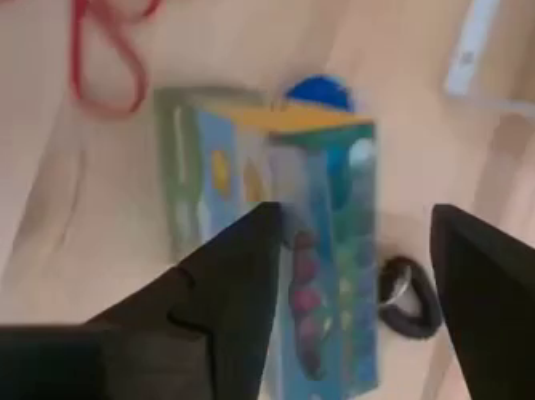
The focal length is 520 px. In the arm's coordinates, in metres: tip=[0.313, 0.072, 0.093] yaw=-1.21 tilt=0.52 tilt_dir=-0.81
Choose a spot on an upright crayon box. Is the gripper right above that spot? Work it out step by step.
Upright crayon box: at (293, 220)
Going straight down, the gripper lands at: (365, 224)
Offset right in the image ~ -0.014 m
Offset up in the image ~ 0.002 m
Image right, in the arm's axes = (cos(yaw), sin(yaw)) = (cos(-1.21), sin(-1.21)) = (0.353, -0.936)
Image up, in the arm's axes = (-sin(yaw), cos(yaw)) = (0.936, 0.353)
Move = offset right * image right + offset up * image up = -0.014 * (0.353, -0.936) + 0.002 * (0.936, 0.353) = (-0.003, 0.014) m
New position = tip + move = (0.313, 0.072) + (-0.003, 0.014) = (0.310, 0.086) m
Distance to move = sqrt((-0.003)**2 + 0.014**2) = 0.014 m
Lined up (within 0.02 m)? 0.014 < 0.02, so yes
